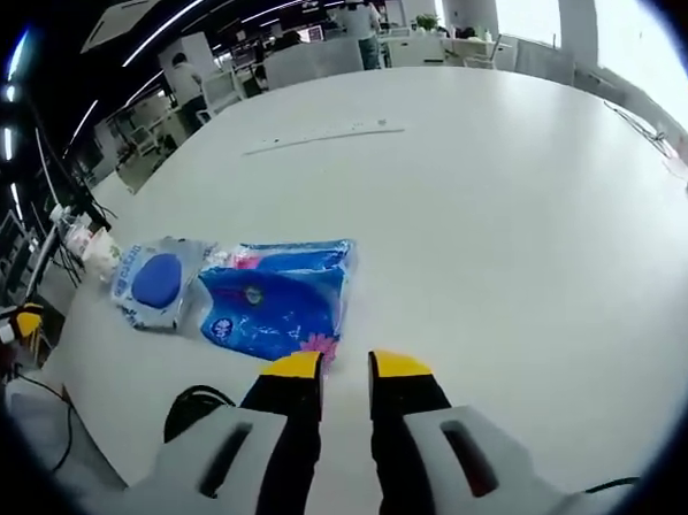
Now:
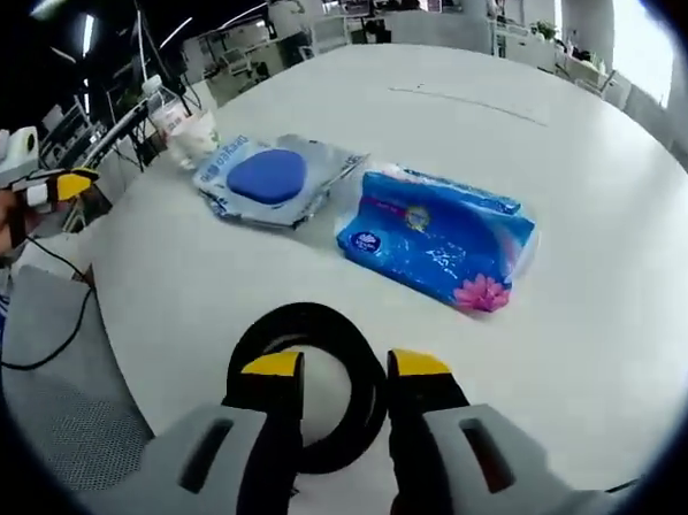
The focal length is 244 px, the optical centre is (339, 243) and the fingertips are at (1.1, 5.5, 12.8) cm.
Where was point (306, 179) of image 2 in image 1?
[181, 278]
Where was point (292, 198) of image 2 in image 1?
[174, 299]
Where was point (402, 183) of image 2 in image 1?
[232, 271]
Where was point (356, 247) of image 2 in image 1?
[216, 334]
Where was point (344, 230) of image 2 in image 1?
[206, 321]
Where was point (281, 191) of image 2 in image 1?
[165, 294]
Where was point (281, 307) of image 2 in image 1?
[183, 392]
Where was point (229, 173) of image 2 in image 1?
[132, 284]
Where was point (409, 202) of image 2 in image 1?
[243, 284]
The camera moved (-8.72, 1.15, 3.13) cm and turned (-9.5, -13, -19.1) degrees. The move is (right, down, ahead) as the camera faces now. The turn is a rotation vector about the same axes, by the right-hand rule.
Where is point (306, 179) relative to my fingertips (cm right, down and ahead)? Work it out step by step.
Same point in image 1: (181, 278)
Lens distortion: too large to triangulate
Estimated depth ≈ 23.0 cm
Right of the camera ≈ -3.2 cm
Down from the camera ≈ -6.2 cm
Offset = (right, down, depth) − fingertips = (-3.2, -6.2, 23.0) − (1.1, 5.5, 12.8) = (-4.3, -11.7, 10.2) cm
Between the fingers? no
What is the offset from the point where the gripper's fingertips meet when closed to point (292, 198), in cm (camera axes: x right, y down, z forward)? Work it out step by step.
Same point in image 1: (174, 299)
Lens distortion: too large to triangulate
Estimated depth ≈ 22.1 cm
Right of the camera = (x − centre x) × depth ÷ focal length = (292 − 339) × 22.1 ÷ 244 = -4.3 cm
Down from the camera = (y − centre y) × depth ÷ focal length = (198 − 243) × 22.1 ÷ 244 = -4.1 cm
Offset = (right, down, depth) − fingertips = (-4.3, -4.1, 22.1) − (1.1, 5.5, 12.8) = (-5.4, -9.6, 9.3) cm
Between the fingers? no
